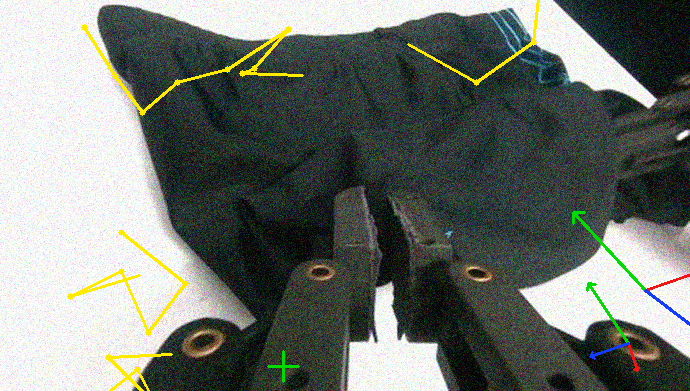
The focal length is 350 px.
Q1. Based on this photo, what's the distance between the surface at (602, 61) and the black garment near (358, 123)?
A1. 39.7 centimeters.

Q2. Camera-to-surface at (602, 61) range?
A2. 40.9 centimeters.

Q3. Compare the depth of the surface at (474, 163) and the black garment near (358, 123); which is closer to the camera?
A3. The surface at (474, 163).

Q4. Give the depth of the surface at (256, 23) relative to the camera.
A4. 19.7 centimeters.

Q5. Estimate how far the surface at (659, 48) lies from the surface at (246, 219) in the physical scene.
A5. 57.8 centimeters.

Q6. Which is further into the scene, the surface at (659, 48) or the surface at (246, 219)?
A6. The surface at (659, 48).

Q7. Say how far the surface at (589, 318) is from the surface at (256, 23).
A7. 23.9 centimeters.

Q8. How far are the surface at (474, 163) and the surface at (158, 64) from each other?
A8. 11.7 centimeters.

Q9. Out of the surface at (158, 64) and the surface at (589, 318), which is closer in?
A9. The surface at (158, 64).

